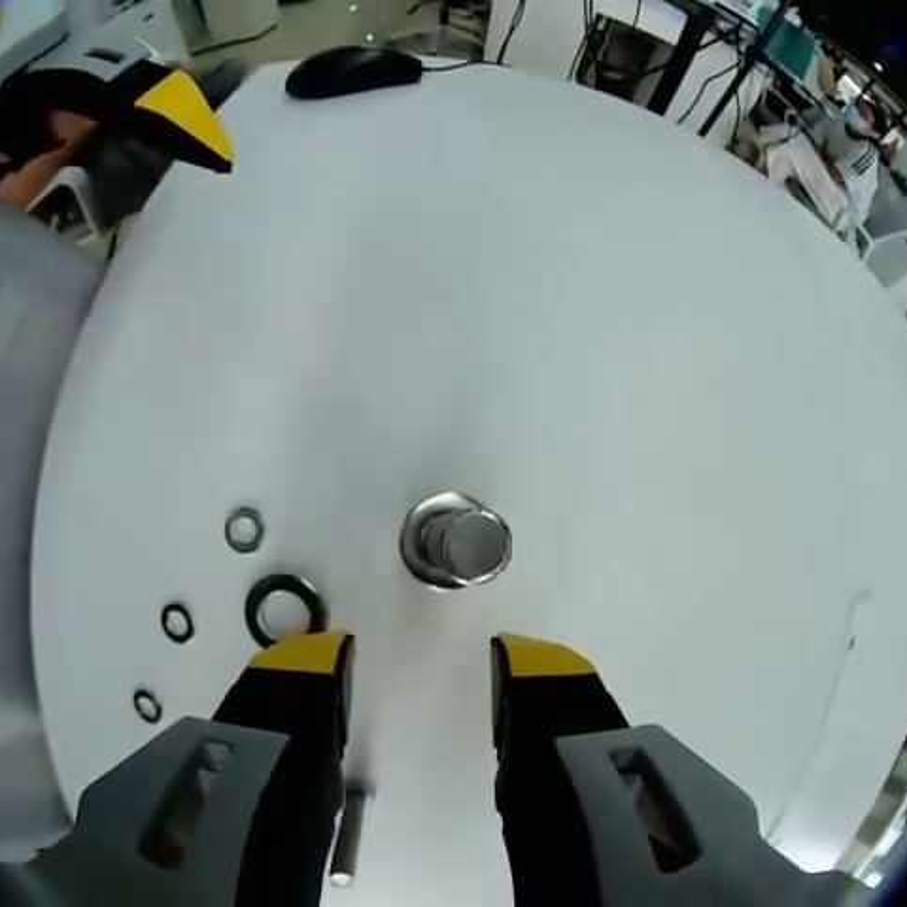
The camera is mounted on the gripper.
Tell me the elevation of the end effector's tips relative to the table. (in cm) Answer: 2cm
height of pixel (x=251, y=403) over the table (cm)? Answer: 0cm
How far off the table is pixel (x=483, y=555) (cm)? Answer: 6cm
